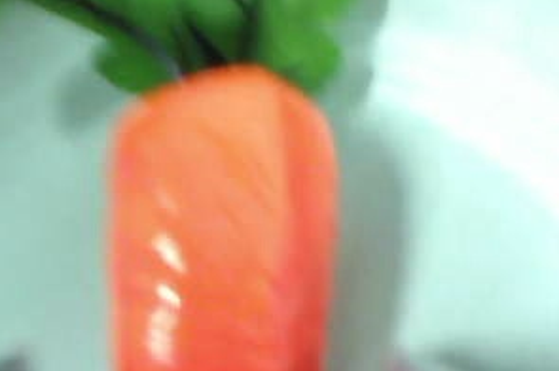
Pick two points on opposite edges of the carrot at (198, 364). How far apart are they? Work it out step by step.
Actual span ≈ 3.0 cm
Endpoints: (118, 364), (321, 364)
Span in pixels = 321 - 118 = 203 px
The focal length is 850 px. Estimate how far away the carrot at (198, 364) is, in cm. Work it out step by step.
Depth = focal length × actual span / span in pixels = 850 × 3.0 / 203 = 12.6 cm
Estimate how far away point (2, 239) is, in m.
0.176
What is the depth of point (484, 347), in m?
0.146
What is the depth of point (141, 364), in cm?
12.5
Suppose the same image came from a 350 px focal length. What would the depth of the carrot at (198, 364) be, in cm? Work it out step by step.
Depth = focal length × actual span / span in pixels = 350 × 3.0 / 203 = 5.2 cm
